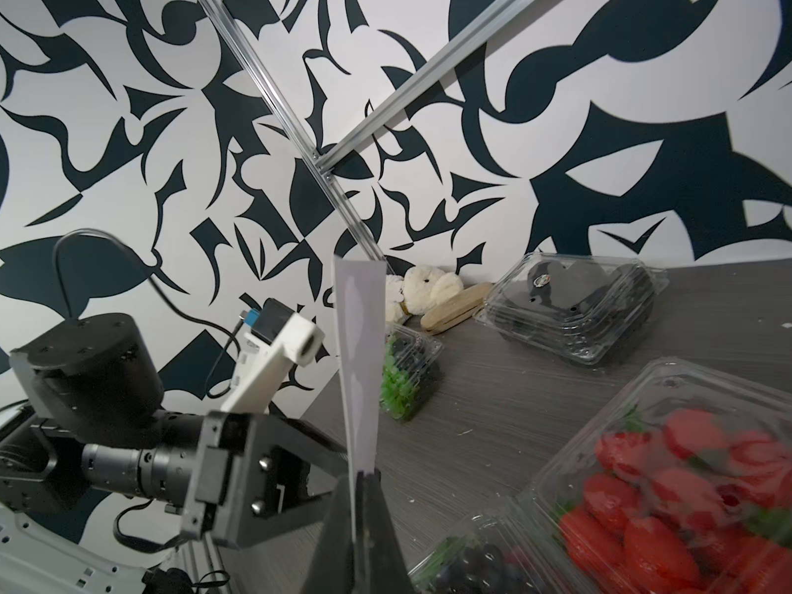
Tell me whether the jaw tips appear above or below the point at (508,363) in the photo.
below
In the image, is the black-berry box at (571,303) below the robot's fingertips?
no
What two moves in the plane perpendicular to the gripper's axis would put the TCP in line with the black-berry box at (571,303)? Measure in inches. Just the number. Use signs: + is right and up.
[10.5, -4.1]
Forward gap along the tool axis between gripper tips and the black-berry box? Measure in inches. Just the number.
12.5
